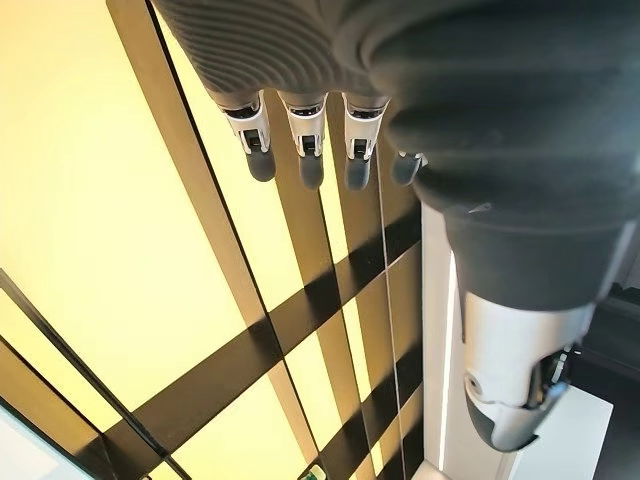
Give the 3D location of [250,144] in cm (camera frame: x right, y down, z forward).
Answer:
(-3.5, -5.2, 14.3)

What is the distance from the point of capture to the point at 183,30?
0.07m

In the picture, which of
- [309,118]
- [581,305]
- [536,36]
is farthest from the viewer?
[309,118]

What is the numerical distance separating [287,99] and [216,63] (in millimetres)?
47

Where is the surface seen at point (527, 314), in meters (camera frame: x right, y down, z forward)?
(0.045, 0.013, 0.070)

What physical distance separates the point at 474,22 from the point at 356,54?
2.2 cm

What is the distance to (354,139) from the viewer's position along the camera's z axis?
156 millimetres

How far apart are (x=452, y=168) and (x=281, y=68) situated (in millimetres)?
48

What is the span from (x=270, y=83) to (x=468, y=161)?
2.18 inches

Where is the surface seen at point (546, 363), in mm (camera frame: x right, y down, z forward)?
(55, 27, 79)

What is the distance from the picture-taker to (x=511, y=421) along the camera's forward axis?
93 mm

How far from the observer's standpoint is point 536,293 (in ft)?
0.22

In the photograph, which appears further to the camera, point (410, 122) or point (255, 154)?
point (255, 154)

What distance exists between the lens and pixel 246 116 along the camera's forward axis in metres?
0.12

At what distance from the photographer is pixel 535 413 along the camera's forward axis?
89mm

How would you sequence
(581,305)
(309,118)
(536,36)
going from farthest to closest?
(309,118)
(581,305)
(536,36)

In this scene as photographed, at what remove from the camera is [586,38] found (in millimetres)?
43

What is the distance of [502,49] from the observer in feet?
0.15

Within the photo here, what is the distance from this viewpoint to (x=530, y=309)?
0.07 metres

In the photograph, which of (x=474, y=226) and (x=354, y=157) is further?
(x=354, y=157)

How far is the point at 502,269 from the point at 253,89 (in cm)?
7.9

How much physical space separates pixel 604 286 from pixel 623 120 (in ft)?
0.11
